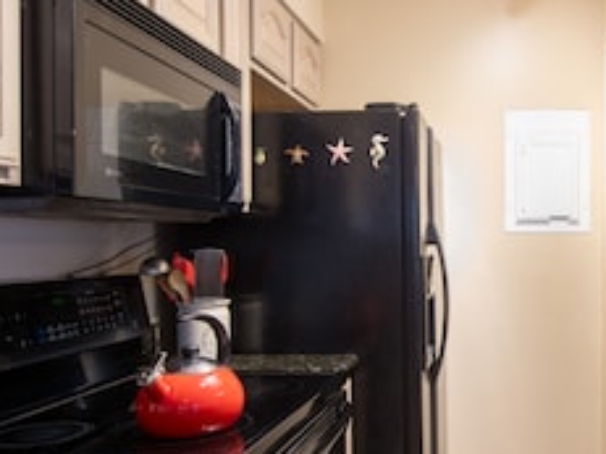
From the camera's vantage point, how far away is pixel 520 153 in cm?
295

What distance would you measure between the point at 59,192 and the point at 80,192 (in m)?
0.03

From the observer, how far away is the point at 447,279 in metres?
2.79

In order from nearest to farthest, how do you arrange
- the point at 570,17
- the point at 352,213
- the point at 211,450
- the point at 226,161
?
the point at 211,450 < the point at 226,161 < the point at 352,213 < the point at 570,17

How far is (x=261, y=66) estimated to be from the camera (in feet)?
7.88

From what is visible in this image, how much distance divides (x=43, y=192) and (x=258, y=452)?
1.92 ft

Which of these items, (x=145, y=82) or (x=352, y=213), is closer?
(x=145, y=82)

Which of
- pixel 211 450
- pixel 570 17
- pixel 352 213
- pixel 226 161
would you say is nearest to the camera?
pixel 211 450

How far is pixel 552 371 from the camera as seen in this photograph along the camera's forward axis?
2.89 meters

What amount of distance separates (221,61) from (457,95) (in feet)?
4.74

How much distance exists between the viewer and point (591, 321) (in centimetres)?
285

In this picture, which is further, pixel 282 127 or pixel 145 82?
pixel 282 127

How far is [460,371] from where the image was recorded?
9.86ft

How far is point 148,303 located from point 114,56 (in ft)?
3.07

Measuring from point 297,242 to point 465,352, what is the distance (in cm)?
111

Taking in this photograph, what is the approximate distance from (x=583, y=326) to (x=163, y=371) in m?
2.05

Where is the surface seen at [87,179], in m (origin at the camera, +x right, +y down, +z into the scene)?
(-0.34, -0.08, 1.33)

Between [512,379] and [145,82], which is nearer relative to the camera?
[145,82]

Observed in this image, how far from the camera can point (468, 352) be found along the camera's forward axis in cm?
300

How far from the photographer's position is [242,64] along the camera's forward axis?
2.25 meters

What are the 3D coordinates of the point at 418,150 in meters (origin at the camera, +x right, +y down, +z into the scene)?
(0.40, -0.25, 2.27)

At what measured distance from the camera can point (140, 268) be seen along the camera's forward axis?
207cm

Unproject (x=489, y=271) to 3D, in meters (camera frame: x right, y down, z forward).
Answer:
(0.85, 0.20, 2.99)
